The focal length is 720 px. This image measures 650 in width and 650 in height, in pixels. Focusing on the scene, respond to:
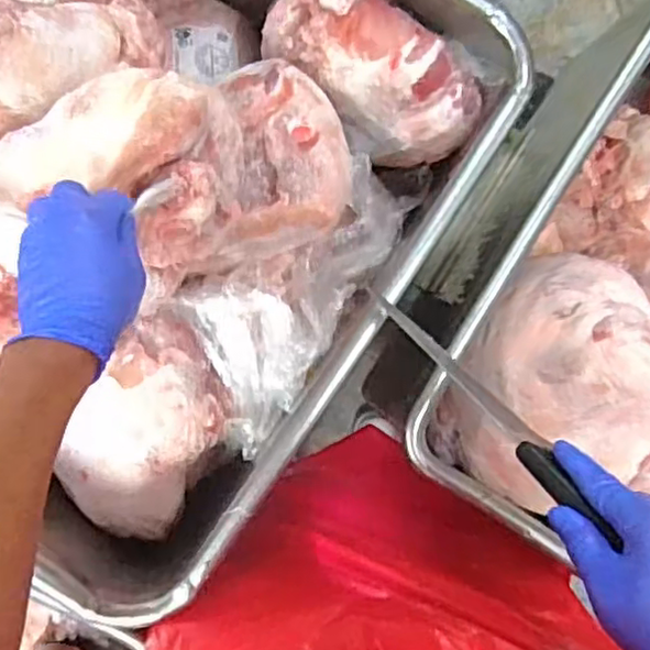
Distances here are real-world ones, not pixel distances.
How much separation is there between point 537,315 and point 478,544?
23.8 centimetres

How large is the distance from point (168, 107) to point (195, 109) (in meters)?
0.021

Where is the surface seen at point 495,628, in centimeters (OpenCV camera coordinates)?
(12.6, 22.3, 54.1)

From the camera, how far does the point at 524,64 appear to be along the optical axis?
65.7 centimetres

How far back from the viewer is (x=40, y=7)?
657 millimetres

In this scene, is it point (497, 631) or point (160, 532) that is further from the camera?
point (160, 532)

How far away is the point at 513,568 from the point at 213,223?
408mm

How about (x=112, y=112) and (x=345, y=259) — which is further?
(x=345, y=259)

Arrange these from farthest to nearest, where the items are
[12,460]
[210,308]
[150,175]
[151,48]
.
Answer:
[210,308] > [151,48] > [150,175] > [12,460]

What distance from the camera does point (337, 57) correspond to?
0.703m

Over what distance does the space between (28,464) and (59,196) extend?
20.2 centimetres

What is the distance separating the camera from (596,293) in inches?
28.91

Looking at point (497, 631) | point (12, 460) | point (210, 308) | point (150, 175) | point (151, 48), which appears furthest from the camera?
point (210, 308)

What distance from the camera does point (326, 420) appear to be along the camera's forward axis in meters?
1.309

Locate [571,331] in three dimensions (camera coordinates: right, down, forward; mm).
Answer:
(247, 6, 725)

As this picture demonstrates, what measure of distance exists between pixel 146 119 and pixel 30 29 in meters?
0.167

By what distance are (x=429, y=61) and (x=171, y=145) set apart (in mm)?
285

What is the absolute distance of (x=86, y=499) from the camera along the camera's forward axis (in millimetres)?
721

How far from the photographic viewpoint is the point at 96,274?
478 mm

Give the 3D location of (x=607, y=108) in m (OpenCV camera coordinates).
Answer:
(0.263, -0.201, 0.662)

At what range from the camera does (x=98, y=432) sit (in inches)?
27.89

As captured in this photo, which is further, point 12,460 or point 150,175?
point 150,175

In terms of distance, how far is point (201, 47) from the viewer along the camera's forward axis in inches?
35.90
